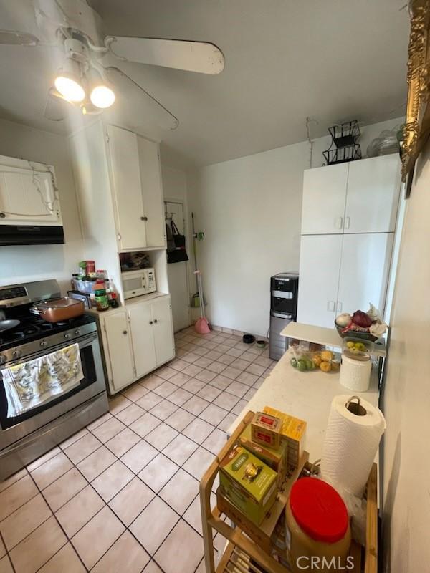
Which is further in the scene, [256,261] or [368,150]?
[256,261]

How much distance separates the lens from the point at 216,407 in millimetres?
2061

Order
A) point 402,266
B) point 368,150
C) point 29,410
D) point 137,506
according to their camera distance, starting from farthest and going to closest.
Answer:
point 368,150 > point 29,410 > point 137,506 > point 402,266

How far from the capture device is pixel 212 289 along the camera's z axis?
3721mm

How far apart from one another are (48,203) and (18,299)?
0.88m

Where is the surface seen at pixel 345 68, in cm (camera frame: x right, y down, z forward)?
(82, -137, 142)

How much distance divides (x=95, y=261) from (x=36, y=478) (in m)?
1.77

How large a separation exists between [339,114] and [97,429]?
337 centimetres

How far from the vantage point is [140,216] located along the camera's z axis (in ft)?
7.48

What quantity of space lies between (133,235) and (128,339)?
104 cm

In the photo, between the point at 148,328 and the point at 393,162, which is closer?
the point at 393,162

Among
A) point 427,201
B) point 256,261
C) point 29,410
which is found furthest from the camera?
point 256,261

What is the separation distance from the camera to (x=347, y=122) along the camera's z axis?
205 cm

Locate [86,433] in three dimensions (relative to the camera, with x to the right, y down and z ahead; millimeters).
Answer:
(-1042, 1193, 1831)

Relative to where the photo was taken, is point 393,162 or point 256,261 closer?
point 393,162

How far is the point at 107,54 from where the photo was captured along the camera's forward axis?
3.82ft

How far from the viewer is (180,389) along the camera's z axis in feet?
7.61

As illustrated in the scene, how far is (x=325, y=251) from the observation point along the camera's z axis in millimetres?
2166

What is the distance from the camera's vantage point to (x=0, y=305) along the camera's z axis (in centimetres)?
181

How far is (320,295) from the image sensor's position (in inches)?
88.9

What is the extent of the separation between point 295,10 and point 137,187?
5.43ft

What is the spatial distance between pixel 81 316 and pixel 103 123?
5.42ft

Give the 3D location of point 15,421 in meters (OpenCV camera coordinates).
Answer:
(-1.33, 0.90, 1.51)
